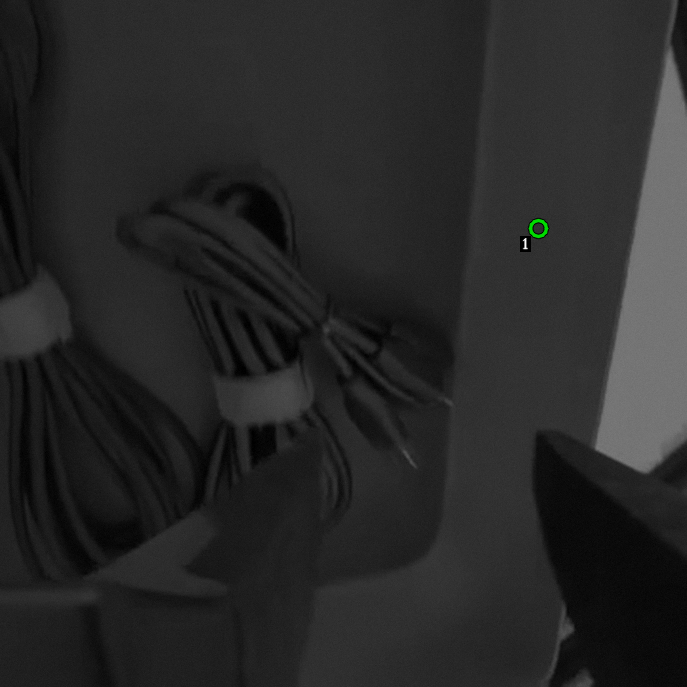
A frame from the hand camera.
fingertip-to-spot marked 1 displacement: 4 cm to the right, then 2 cm up, then 10 cm forward
